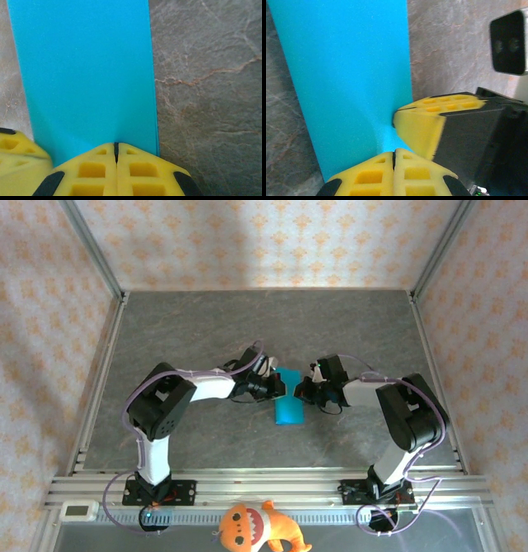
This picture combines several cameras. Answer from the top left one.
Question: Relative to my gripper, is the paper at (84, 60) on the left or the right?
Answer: Left.

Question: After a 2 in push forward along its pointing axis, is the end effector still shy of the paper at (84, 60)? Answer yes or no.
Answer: No

